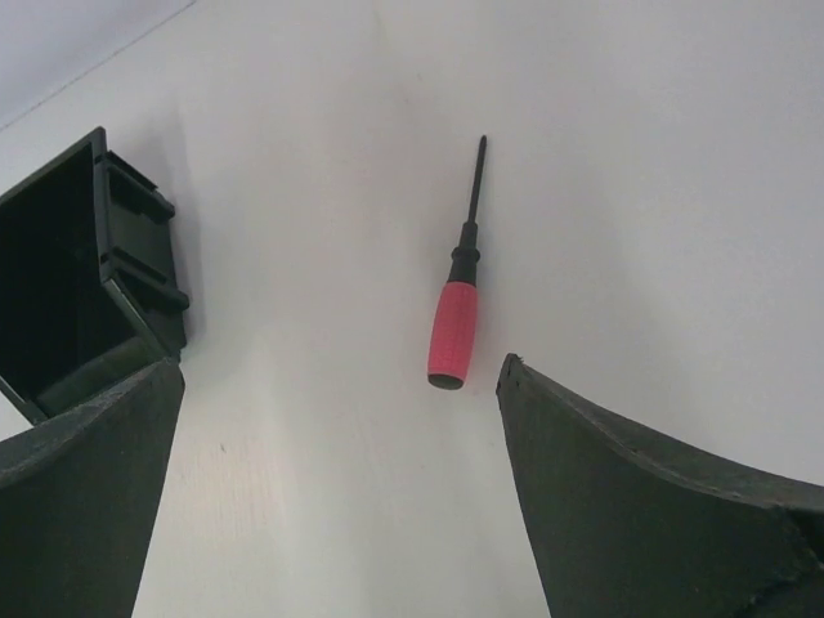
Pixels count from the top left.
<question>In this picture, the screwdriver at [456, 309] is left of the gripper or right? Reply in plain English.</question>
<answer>Right, judging by the image.</answer>
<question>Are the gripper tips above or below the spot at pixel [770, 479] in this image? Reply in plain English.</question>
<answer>In the image, the gripper tips are above the spot at pixel [770, 479].</answer>
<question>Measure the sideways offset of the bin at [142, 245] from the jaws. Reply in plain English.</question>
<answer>I'd say 5.2 inches left.</answer>
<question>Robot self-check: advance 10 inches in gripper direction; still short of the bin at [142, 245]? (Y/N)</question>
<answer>N.</answer>
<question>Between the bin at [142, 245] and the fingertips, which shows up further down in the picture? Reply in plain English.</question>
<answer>In the picture, the fingertips appear further down.</answer>
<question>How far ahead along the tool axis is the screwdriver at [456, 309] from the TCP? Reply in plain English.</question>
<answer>About 3.6 inches, forward only.</answer>
